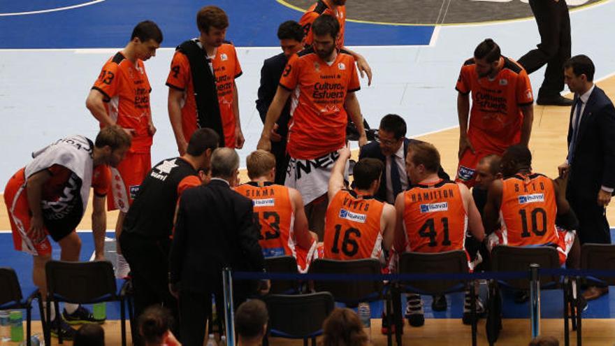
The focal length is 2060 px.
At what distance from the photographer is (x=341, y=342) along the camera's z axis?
10.4 meters

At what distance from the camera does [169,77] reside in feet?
61.7

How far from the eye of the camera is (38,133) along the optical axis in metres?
26.5

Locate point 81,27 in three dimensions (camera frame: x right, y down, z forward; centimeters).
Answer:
(-392, -252, 3569)

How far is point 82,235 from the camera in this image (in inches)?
809

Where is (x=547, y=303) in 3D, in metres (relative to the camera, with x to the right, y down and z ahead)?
(1.96, 1.06, 16.78)

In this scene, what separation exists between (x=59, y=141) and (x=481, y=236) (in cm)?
319

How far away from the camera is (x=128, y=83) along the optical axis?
18.1m

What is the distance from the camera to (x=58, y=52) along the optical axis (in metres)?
33.1

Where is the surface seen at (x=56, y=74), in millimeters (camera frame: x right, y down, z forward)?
(-3780, -1482, 31000)

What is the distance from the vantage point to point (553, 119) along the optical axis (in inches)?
1037

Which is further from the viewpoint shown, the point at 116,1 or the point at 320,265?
the point at 116,1

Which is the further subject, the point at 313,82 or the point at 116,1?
the point at 116,1

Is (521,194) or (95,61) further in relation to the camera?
(95,61)

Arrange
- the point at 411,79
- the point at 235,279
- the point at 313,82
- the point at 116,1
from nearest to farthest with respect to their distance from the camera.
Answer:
the point at 235,279 < the point at 313,82 < the point at 411,79 < the point at 116,1

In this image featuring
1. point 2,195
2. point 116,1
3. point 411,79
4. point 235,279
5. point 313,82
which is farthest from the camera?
point 116,1

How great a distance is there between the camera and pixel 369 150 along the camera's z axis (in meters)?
16.9

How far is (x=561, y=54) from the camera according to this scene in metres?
27.3

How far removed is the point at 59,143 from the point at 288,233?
5.92ft

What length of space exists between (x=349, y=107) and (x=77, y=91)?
11404 mm

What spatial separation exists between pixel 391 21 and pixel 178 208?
2280 cm

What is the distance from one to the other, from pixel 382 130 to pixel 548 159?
7.33 meters

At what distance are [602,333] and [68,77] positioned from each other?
16.3 metres
